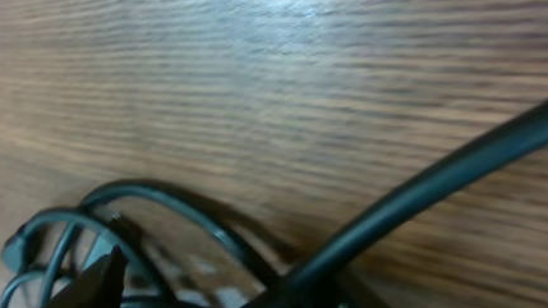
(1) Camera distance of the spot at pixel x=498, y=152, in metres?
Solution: around 0.078 m
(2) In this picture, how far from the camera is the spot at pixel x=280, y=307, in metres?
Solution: around 0.105 m
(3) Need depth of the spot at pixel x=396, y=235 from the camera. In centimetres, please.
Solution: around 9.9 cm
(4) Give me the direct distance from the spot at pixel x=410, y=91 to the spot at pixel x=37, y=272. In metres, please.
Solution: around 0.191 m
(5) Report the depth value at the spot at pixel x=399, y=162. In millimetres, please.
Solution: around 94 mm
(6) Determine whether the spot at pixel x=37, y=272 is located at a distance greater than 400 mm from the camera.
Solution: no
